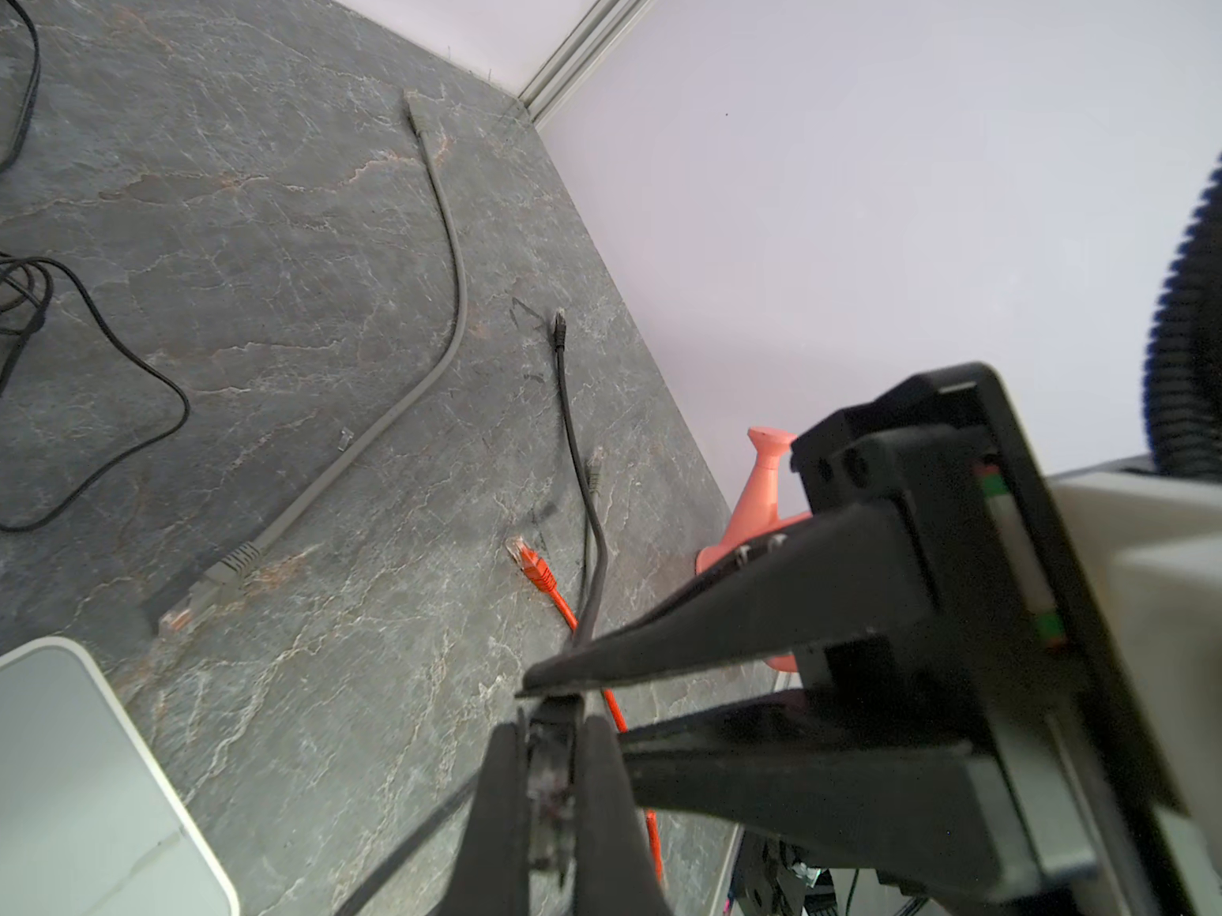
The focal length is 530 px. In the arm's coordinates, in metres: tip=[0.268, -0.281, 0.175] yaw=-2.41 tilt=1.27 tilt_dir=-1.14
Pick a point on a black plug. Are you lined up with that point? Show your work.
Black plug: at (550, 771)
Going straight down, the gripper lands at: (533, 759)
Offset right in the image ≈ -0.004 m
Offset up in the image ≈ -0.003 m
Image right, in the arm's axes = (cos(yaw), sin(yaw)) = (cos(-2.41), sin(-2.41)) = (-0.744, -0.668)
Image up, in the arm's axes = (-sin(yaw), cos(yaw)) = (0.668, -0.744)
Move = offset right × image right + offset up × image up = -0.004 × (-0.744, -0.668) + (-0.003) × (0.668, -0.744) = (0.001, 0.005) m
Goal = tip + move = (0.268, -0.281) + (0.001, 0.005) = (0.269, -0.276) m
Distance to move = √(0.001² + 0.005²) = 0.005 m
Lined up (within 0.02 m)? 0.005 < 0.02, so yes
